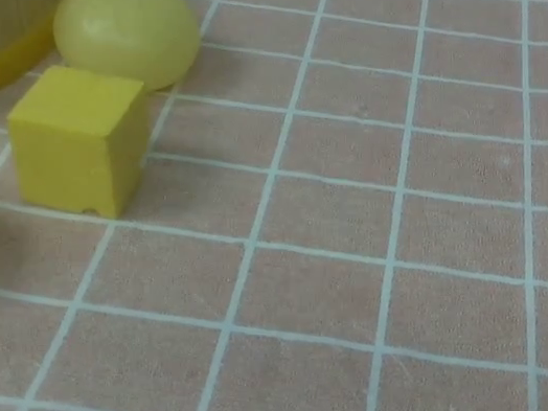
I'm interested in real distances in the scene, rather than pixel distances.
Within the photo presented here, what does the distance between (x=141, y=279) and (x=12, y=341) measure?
0.04m

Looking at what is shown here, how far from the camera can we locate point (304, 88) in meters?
0.40

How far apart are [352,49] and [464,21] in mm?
61

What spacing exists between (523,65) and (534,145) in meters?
0.06

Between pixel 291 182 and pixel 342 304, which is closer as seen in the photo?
pixel 342 304

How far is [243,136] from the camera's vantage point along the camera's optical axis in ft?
1.23

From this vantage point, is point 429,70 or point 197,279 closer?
point 197,279

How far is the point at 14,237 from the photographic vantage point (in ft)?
1.07

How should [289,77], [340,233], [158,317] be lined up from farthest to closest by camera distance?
[289,77]
[340,233]
[158,317]

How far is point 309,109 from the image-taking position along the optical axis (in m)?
0.39

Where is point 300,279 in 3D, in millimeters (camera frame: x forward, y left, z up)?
(315, -9, -25)

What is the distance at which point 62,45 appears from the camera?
38.6 cm

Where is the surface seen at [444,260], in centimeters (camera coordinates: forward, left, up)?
(32.4, -5.9, -1.9)

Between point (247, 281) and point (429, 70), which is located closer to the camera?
point (247, 281)

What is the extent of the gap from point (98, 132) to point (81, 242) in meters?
0.04

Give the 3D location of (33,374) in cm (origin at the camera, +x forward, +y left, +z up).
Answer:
(28.3, 7.0, -5.0)

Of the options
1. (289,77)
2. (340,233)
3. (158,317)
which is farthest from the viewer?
(289,77)

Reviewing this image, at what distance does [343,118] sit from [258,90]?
0.04m

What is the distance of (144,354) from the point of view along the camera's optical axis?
290mm

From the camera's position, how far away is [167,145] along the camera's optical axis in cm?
36.8

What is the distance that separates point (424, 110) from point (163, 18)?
4.35 inches

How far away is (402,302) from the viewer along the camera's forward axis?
30.7 centimetres

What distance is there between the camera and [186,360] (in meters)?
0.29
